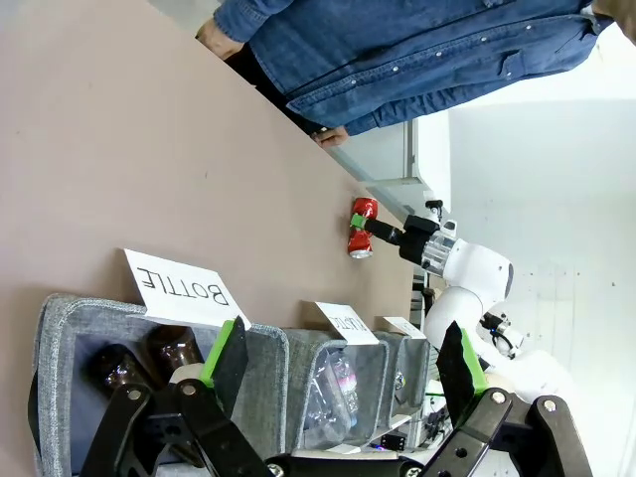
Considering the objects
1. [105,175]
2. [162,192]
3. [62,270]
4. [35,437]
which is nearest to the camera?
[35,437]

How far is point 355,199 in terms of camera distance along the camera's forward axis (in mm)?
814

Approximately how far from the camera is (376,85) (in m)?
0.63

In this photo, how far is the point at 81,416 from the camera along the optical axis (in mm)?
284

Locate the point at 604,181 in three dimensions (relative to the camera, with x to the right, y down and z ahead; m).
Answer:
(2.810, -0.612, 2.700)

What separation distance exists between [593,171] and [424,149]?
256.4 centimetres

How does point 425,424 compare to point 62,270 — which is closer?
point 62,270

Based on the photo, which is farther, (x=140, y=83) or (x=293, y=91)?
(x=293, y=91)

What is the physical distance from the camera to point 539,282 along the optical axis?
3.20 meters

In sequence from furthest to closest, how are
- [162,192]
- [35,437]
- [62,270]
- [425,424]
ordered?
[425,424] > [162,192] > [62,270] > [35,437]

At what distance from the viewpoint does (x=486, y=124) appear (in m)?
2.73

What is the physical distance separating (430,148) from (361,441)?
1207 millimetres

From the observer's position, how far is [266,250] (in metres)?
0.56

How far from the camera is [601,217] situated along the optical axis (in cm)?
293.6

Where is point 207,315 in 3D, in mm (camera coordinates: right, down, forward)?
(-113, 73, 350)

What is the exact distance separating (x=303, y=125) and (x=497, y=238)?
345.8 cm

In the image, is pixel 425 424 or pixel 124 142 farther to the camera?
pixel 425 424

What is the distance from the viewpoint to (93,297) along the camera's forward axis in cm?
31.9

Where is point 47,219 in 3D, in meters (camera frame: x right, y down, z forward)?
(-0.260, -0.024, 0.276)

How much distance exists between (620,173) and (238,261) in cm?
367.5

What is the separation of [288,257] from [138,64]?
0.38 m

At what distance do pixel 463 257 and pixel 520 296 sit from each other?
3237mm

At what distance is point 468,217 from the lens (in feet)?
12.64
